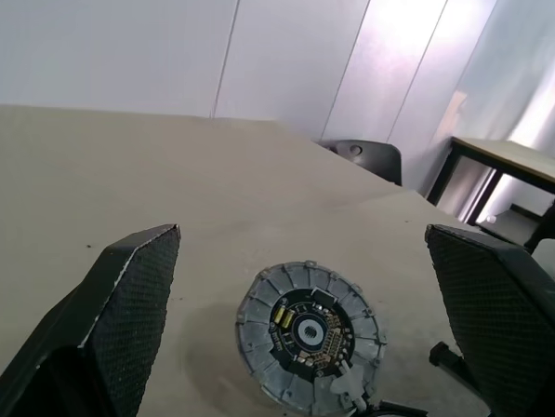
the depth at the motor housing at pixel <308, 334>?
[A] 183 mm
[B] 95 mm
A
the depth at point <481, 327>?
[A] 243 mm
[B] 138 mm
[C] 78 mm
C
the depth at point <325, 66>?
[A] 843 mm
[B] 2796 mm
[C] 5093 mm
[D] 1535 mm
A
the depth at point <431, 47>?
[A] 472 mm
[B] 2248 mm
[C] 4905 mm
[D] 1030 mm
D
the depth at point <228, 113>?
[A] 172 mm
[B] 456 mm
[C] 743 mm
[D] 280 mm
C
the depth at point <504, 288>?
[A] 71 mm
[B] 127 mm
A
